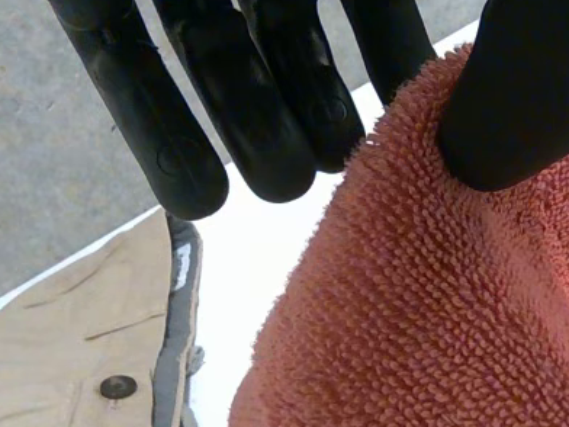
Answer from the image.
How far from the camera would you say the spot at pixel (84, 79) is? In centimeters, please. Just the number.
62.2
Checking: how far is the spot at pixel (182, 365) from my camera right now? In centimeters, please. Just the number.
33.2
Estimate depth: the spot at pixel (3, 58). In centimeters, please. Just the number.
59.5
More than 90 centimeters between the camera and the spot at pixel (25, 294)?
No.
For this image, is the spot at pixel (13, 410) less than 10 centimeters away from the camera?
No.
